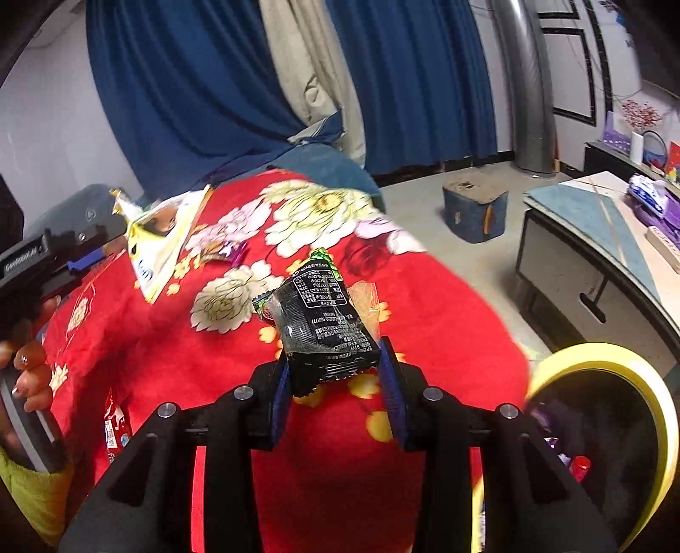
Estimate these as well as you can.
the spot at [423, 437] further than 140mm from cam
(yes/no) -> No
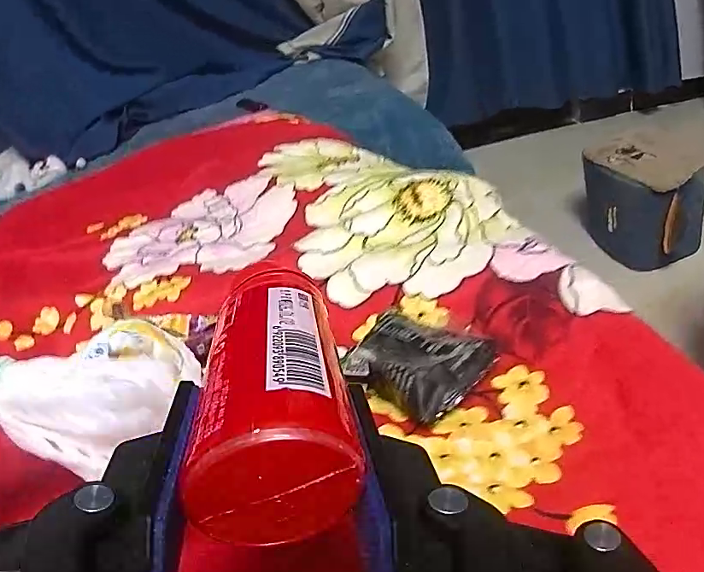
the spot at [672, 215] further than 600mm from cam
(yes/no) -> Yes
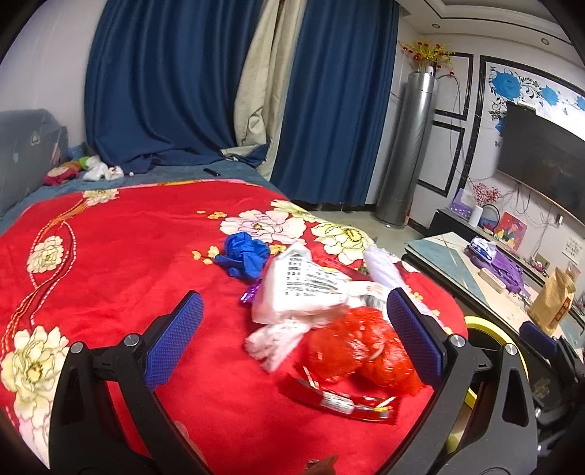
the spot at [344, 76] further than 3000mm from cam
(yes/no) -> No
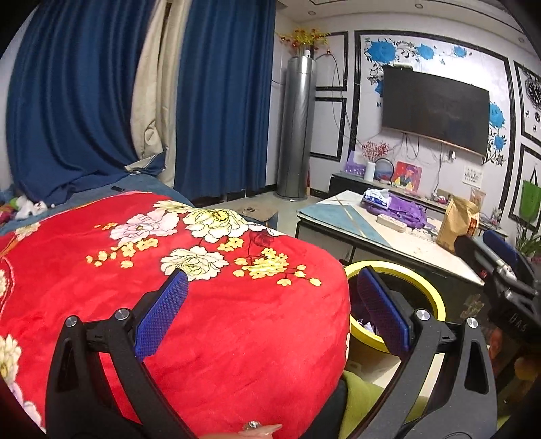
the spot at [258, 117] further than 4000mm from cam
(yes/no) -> No
